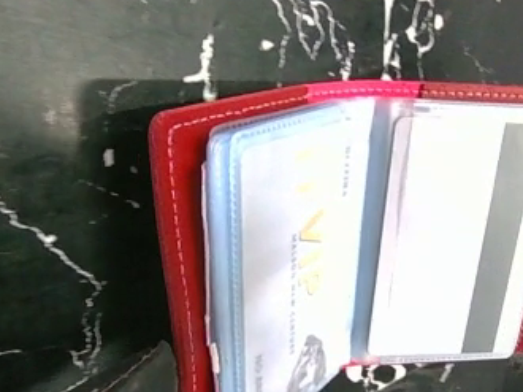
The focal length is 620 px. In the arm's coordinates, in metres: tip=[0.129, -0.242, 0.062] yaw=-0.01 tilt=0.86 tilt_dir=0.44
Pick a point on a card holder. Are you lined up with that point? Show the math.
Card holder: at (371, 265)
Spot straight below the gripper: (262, 319)
Error right in the image ≈ 0.051 m
Error up in the image ≈ -0.007 m (measured parallel to the ground, though from here the point appears above the landing spot)
Image right, in the arm's axes = (cos(yaw), sin(yaw)) = (cos(-0.01), sin(-0.01)) = (1.000, -0.010)
Image up, in the arm's axes = (-sin(yaw), cos(yaw)) = (0.010, 1.000)
Move = error right × image right + error up × image up = 0.051 × (1.000, -0.010) + (-0.007) × (0.010, 1.000) = (0.051, -0.008) m
Goal = tip + move = (0.129, -0.242) + (0.051, -0.008) = (0.180, -0.250) m
Distance to move = √(0.051² + (-0.008)²) = 0.052 m
Lined up (within 0.02 m)? 0.052 ≥ 0.02, so no
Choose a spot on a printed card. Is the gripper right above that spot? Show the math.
Printed card: at (284, 273)
Spot straight below the gripper: (262, 319)
Error right in the image ≈ 0.010 m
Error up in the image ≈ 0.008 m
Image right, in the arm's axes = (cos(yaw), sin(yaw)) = (cos(-0.01), sin(-0.01)) = (1.000, -0.010)
Image up, in the arm's axes = (-sin(yaw), cos(yaw)) = (0.010, 1.000)
Move = error right × image right + error up × image up = 0.010 × (1.000, -0.010) + 0.008 × (0.010, 1.000) = (0.010, 0.008) m
Goal = tip + move = (0.129, -0.242) + (0.010, 0.008) = (0.139, -0.234) m
Distance to move = √(0.010² + 0.008²) = 0.013 m
Lined up (within 0.02 m)? 0.013 < 0.02, so yes
